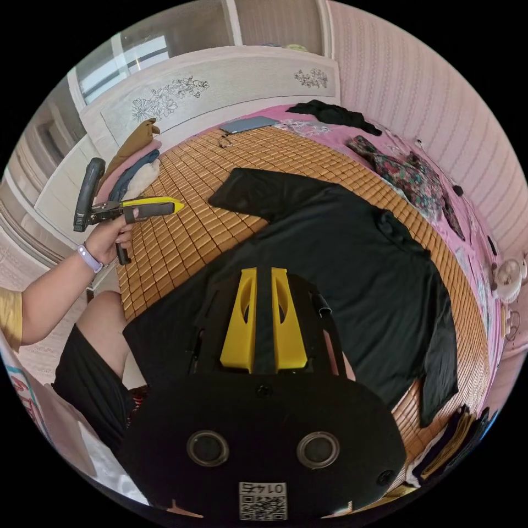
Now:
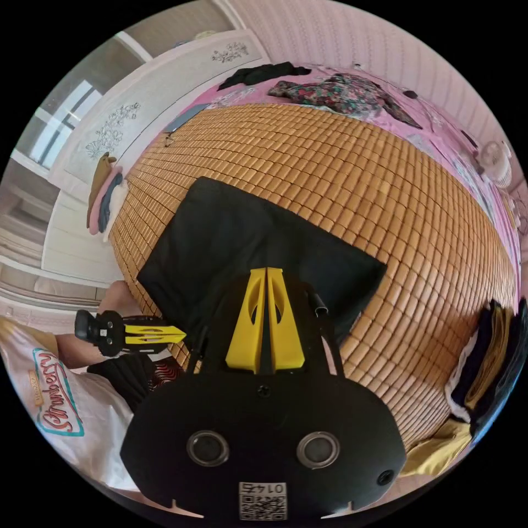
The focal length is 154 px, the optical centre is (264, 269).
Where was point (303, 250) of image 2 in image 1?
[374, 366]
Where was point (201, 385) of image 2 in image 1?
on the gripper
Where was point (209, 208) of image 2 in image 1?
hidden
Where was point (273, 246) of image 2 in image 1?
[352, 358]
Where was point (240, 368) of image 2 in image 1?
on the gripper
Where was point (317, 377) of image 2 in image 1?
on the gripper
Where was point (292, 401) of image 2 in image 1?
on the gripper
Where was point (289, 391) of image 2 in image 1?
on the gripper
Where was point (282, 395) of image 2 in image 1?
on the gripper
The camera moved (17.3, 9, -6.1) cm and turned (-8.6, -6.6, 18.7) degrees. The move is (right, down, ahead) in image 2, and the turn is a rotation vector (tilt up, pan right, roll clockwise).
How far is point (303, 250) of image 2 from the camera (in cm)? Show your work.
Same point in image 1: (374, 366)
Lens distortion: too large to triangulate
Depth ~ 23.5 cm
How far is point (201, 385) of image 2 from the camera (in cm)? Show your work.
Same point in image 1: it moves with the camera, so can't triangulate
Depth ~ 4.4 cm
